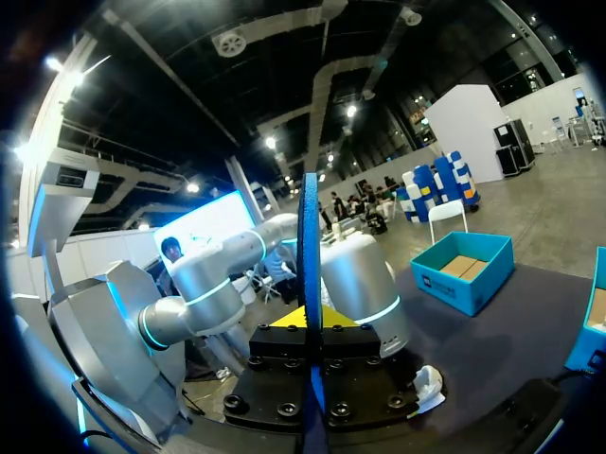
What's the depth of point (386,130) in this frame?
A. 12.6 feet
B. 21.8 feet
C. 7.3 feet
B.
Find the distance between point (268,159) and the camera.
A. 39.1 feet
B. 12.3 feet
C. 21.9 feet
D. 6.9 feet
C.
Farther one, point (406,200) or point (364,96)?
A. point (364,96)
B. point (406,200)
A.
Can you tell if point (196,130) is more than 10 feet away from the camera?
A. No
B. Yes
B.
Is distance camera to point (416,171) smaller than 8.4 feet?
A. No
B. Yes
A.
What distance separates point (451,87) from the camera?
A. 19.9 feet
B. 7.4 feet
C. 32.7 feet
D. 12.1 feet
D.
Estimate the true distance between point (406,200) and point (386,130).
A. 8.3 feet
B. 18.6 feet
C. 12.4 feet
D. 5.5 feet
C.
